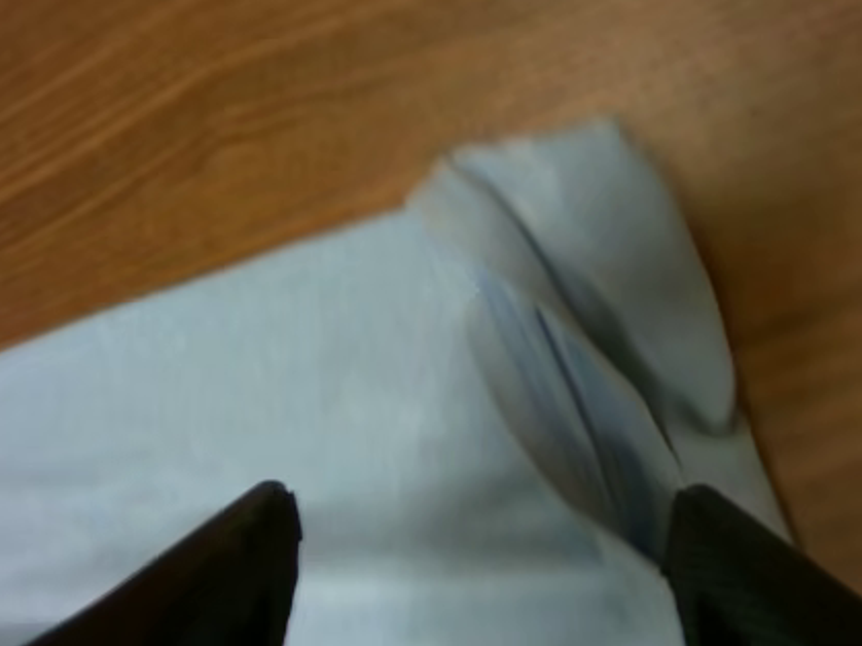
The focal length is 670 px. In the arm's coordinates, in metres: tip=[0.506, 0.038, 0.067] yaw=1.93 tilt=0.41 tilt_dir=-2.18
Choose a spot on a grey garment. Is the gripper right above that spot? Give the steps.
Grey garment: pixel (371, 369)
Going straight down, the gripper lands at: (552, 393)
Gap right in the image ≈ -0.048 m
Gap up in the image ≈ 0.002 m
Image right, in the arm's axes = (cos(yaw), sin(yaw)) = (cos(1.93), sin(1.93)) = (-0.352, 0.936)
Image up, in the arm's axes = (-sin(yaw), cos(yaw)) = (-0.936, -0.352)
Move = gap right * image right + gap up * image up = -0.048 * (-0.352, 0.936) + 0.002 * (-0.936, -0.352) = (0.015, -0.046) m
Goal = tip + move = (0.506, 0.038) + (0.015, -0.046) = (0.521, -0.008) m
Distance to move = sqrt(0.015^2 + (-0.046)^2) = 0.048 m
Lined up (within 0.02 m)? 0.048 >= 0.02, so no
